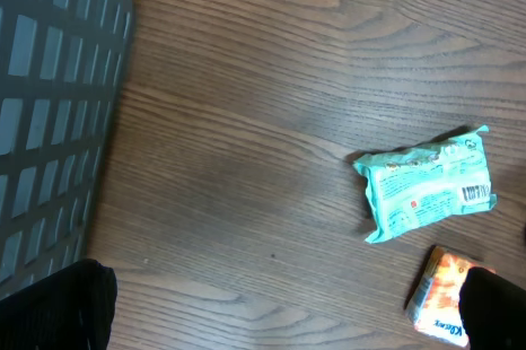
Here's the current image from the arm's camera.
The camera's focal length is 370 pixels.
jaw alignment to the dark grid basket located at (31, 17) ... Left 112 mm, then up 55 mm.
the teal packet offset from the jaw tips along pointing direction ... 198 mm.
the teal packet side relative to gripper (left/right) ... Right.
